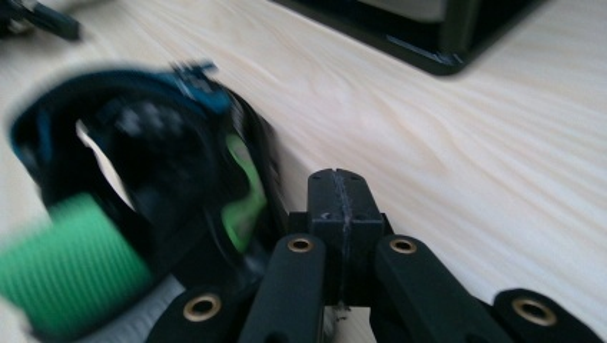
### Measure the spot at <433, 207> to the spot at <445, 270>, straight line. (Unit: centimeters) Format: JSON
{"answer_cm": 9.3}

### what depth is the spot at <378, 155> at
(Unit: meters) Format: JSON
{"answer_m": 0.171}

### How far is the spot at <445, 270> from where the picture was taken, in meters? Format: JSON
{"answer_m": 0.061}

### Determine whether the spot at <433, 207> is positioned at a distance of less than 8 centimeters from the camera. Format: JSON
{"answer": false}

